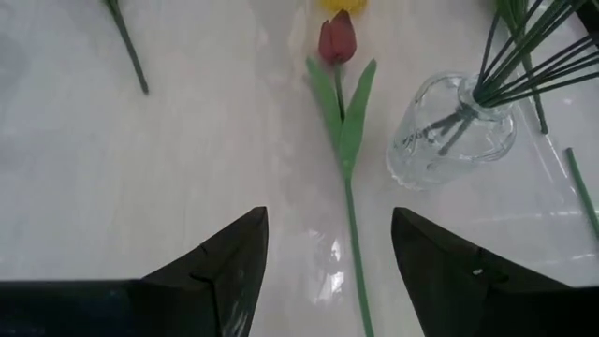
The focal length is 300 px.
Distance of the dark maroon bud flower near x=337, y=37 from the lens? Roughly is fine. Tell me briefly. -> Approximately 28 centimeters.
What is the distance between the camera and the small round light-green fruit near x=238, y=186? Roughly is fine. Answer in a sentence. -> The camera can't see the small round light-green fruit from here.
